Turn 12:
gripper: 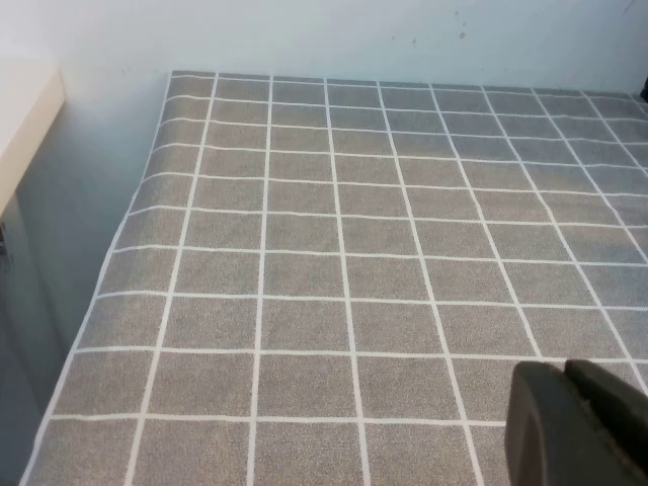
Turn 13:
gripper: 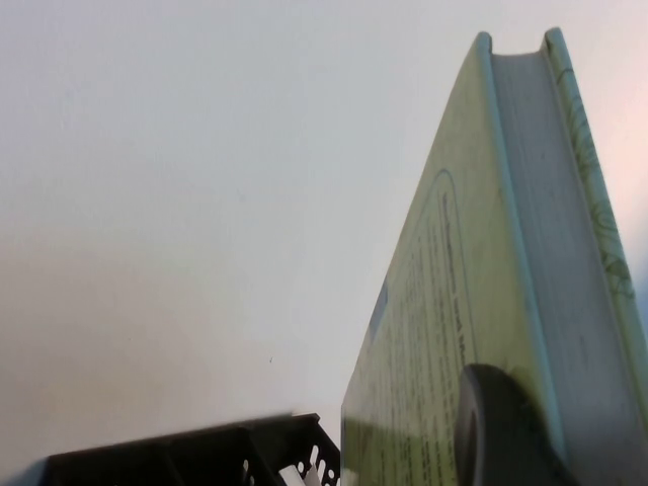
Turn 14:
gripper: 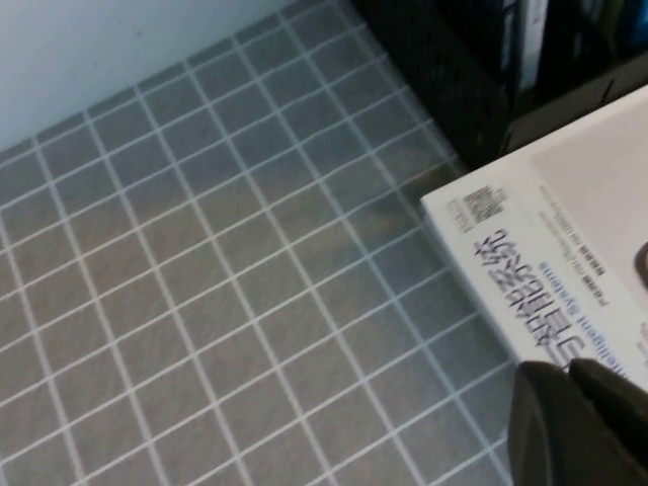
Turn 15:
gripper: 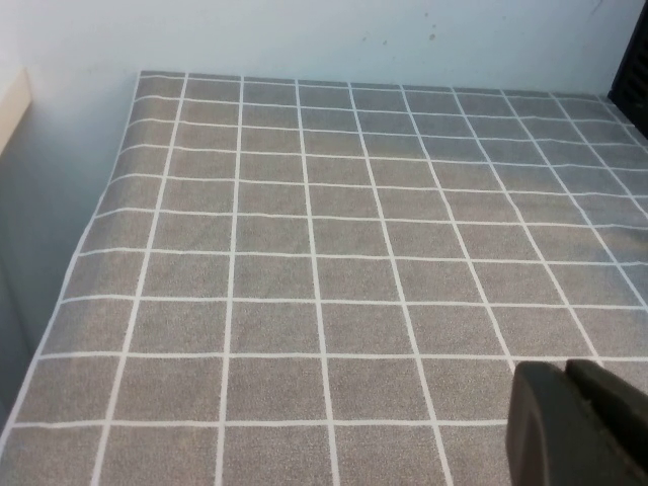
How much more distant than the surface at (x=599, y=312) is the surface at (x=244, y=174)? Estimated 0.087 m.
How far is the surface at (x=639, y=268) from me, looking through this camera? Its depth is about 0.416 m.
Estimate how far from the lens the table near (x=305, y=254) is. Close to 0.396 m.
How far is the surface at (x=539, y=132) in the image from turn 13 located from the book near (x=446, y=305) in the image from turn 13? About 0.050 m apart.
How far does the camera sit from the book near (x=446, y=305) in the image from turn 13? It's roughly 0.158 m from the lens.
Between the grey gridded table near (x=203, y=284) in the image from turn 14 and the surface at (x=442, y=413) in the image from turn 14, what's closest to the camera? The surface at (x=442, y=413) in the image from turn 14.
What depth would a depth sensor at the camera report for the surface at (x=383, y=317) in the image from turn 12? Looks like 0.355 m.
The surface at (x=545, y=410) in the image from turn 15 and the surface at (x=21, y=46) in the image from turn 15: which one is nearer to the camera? Pretty sure it's the surface at (x=545, y=410) in the image from turn 15.
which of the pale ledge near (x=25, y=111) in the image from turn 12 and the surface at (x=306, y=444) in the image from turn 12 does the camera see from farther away The pale ledge near (x=25, y=111) in the image from turn 12 is further away.
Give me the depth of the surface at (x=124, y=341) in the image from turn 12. Roughly 0.327 m.
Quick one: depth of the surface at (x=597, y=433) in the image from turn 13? Looks like 0.091 m.
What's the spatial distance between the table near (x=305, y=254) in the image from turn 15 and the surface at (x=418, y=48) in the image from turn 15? 0.303 m or so.
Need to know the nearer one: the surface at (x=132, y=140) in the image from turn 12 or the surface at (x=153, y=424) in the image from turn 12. That would be the surface at (x=153, y=424) in the image from turn 12.
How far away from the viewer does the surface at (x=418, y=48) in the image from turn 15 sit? It's 0.598 m away.
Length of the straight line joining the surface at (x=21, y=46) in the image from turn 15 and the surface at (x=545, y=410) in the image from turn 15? It's about 0.591 m.
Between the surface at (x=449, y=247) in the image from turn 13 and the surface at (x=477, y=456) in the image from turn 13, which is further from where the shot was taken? The more distant is the surface at (x=449, y=247) in the image from turn 13.
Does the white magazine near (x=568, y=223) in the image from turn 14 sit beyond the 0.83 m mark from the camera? no
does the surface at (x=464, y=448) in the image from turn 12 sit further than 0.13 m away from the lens yes
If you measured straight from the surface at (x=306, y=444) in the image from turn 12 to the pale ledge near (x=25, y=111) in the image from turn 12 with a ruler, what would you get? 0.385 m or so.
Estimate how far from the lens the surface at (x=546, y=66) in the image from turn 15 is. Maybe 0.624 m.
